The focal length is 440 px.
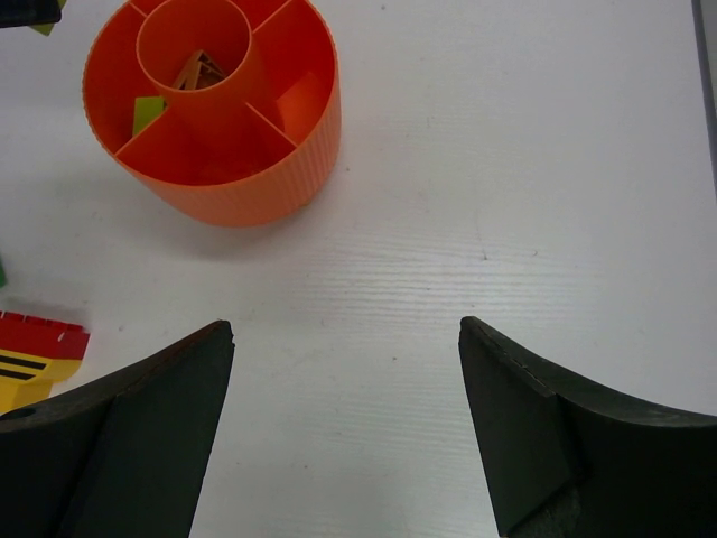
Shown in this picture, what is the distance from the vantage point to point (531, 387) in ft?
0.283

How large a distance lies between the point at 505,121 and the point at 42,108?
1.239 feet

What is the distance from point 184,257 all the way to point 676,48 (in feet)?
1.430

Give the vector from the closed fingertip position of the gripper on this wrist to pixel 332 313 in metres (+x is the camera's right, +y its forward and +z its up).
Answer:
(-0.015, 0.170, -0.010)

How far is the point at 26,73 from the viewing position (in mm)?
366

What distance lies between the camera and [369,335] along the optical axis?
31.5 centimetres

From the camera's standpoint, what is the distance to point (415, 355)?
1.023ft

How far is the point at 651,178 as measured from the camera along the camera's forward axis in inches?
13.42

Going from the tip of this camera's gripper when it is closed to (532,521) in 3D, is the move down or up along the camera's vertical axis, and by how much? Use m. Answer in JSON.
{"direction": "down", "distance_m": 0.030}

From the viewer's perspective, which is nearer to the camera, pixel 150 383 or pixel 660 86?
pixel 150 383

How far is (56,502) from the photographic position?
0.064 m

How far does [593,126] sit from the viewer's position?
1.153 feet

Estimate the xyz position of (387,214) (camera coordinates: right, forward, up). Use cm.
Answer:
(2.0, 33.6, 4.3)

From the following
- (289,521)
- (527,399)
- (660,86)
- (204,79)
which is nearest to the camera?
(527,399)

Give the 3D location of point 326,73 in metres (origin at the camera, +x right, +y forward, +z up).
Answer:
(-0.022, 0.283, 0.128)

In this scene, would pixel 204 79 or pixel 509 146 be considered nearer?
pixel 204 79

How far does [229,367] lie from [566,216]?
28.4 centimetres

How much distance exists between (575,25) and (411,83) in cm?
15.3

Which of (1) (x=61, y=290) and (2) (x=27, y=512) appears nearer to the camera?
(2) (x=27, y=512)

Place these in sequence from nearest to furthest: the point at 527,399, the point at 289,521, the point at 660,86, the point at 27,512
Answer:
the point at 27,512
the point at 527,399
the point at 289,521
the point at 660,86

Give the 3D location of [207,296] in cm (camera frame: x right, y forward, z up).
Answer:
(-11.2, 32.3, -1.8)

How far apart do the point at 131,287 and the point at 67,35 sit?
0.234m

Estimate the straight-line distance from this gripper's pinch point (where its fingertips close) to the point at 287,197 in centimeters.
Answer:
15.2

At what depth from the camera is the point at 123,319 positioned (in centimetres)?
31.9

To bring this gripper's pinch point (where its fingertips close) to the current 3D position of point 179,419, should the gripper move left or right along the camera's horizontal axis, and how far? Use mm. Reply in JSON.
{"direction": "left", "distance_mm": 38}

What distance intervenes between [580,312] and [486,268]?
0.074 m

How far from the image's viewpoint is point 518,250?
32.8cm
